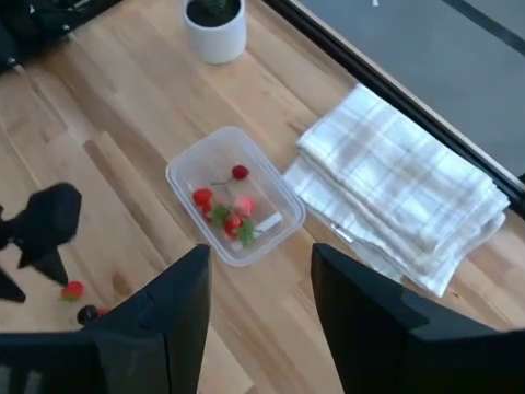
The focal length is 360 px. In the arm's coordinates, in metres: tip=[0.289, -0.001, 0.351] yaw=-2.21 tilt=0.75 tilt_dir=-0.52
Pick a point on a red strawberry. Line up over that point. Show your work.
Red strawberry: pixel (76, 293)
Where the gripper would land: (271, 321)
Gap right in the image ≈ -0.254 m
Gap up in the image ≈ 0.034 m
Image right, in the arm's axes = (cos(yaw), sin(yaw)) = (cos(-2.21), sin(-2.21)) = (-0.597, -0.803)
Image up, in the arm's axes = (-sin(yaw), cos(yaw)) = (0.803, -0.597)
Move = gap right × image right + gap up × image up = -0.254 × (-0.597, -0.803) + 0.034 × (0.803, -0.597) = (0.179, 0.184) m
Goal = tip + move = (0.289, -0.001) + (0.179, 0.184) = (0.468, 0.183) m
Distance to move = √(0.179² + 0.184²) = 0.257 m
Already lined up (within 0.02 m)? 0.257 ≥ 0.02, so no
